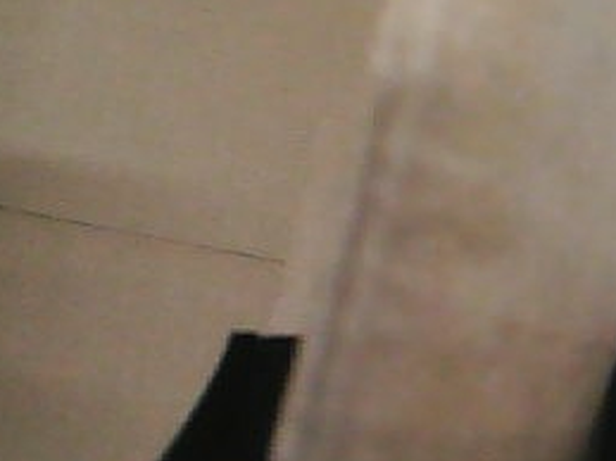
From where the picture was taken, the spot at pixel x=155, y=167 is about 15.3 inches away.
The spot at pixel x=122, y=447 has a depth from the camera of 14.9 inches.
The distance from the camera to the spot at pixel x=44, y=93 is 16.3 inches.
From where the picture was taken, the spot at pixel x=227, y=134 is about 14.9 inches away.
The z-distance from the camera to the spot at pixel x=262, y=100 is 14.8 inches.
